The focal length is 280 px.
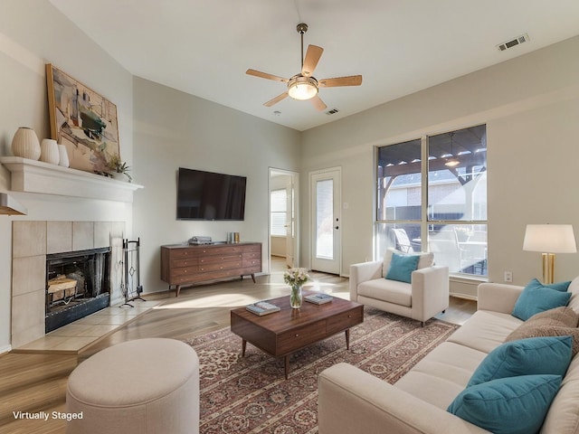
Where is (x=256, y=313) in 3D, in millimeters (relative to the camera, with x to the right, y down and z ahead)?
(-273, 796, 2344)

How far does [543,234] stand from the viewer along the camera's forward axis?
2.81 m

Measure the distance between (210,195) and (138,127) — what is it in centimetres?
150

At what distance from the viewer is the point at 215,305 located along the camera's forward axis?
3.82 meters

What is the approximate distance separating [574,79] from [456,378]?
3.96m

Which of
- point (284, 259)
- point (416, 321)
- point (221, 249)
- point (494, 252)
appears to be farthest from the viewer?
point (284, 259)

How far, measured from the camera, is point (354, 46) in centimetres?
344

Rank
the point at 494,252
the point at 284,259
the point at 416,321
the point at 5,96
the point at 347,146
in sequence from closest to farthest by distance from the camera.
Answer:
the point at 5,96 < the point at 416,321 < the point at 494,252 < the point at 347,146 < the point at 284,259

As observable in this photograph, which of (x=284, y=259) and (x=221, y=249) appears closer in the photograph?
(x=221, y=249)

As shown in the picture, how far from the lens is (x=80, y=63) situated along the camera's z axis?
3.22 m

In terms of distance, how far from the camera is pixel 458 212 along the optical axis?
4.27 meters

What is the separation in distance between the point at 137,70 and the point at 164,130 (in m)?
0.87

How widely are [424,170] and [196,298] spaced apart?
408 cm

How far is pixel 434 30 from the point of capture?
3145 mm

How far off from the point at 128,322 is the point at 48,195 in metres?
1.52

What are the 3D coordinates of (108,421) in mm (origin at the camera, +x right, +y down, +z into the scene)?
(-706, 798, 1105)

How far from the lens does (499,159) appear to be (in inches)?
150

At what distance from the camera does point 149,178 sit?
4363 mm

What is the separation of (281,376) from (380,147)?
438cm

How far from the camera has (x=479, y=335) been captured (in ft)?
6.22

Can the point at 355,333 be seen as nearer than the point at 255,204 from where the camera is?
Yes

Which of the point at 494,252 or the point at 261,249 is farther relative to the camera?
the point at 261,249

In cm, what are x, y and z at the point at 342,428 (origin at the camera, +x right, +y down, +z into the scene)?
(20, 78, 105)
